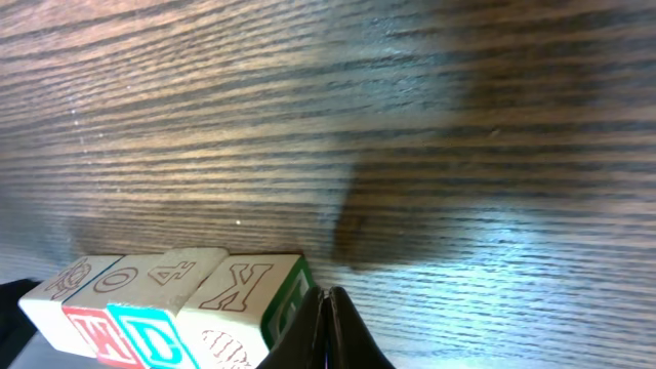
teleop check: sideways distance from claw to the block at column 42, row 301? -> Left by 10.9 cm.
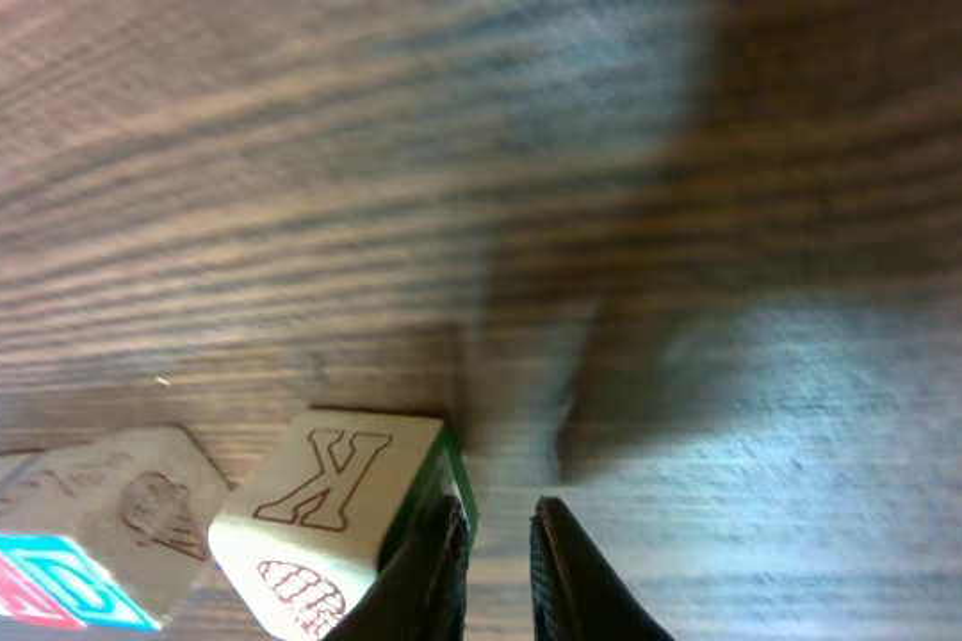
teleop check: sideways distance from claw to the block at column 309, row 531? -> Left by 2.7 cm.
